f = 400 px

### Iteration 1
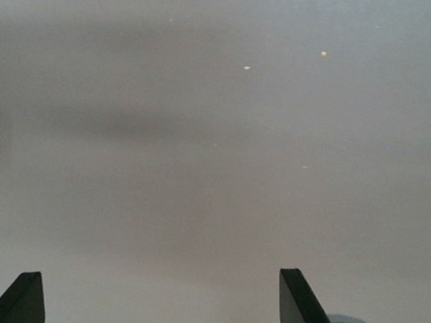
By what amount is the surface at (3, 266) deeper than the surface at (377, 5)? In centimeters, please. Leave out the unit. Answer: 14.8
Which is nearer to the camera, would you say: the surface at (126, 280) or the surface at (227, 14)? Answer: surface at (227, 14)
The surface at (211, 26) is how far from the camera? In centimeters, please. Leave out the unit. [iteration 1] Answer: 43.2

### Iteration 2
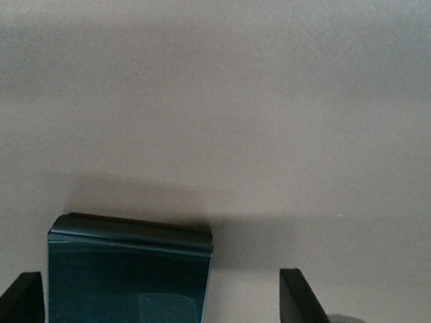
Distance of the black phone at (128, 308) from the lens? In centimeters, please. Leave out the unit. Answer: 18.0

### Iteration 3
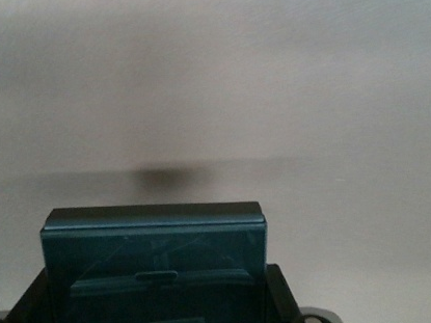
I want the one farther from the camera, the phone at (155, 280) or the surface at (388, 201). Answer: surface at (388, 201)
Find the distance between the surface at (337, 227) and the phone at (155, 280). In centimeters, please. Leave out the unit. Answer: 10.9

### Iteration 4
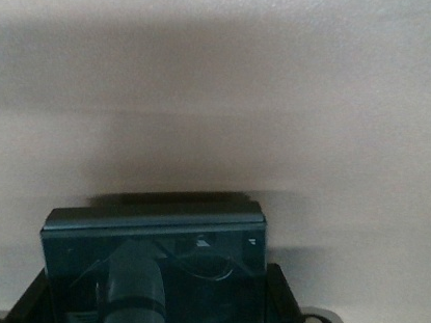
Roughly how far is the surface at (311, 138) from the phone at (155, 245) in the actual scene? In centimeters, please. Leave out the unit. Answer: 6.4
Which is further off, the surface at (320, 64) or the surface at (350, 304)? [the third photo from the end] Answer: surface at (350, 304)
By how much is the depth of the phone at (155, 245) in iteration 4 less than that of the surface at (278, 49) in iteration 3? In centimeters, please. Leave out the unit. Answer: 4.2
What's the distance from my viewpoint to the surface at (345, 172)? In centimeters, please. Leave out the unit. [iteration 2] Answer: 18.3
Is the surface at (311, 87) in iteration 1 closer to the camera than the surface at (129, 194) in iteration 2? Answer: no
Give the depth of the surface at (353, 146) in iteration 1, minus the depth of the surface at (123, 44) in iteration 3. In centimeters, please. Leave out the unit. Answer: 31.1
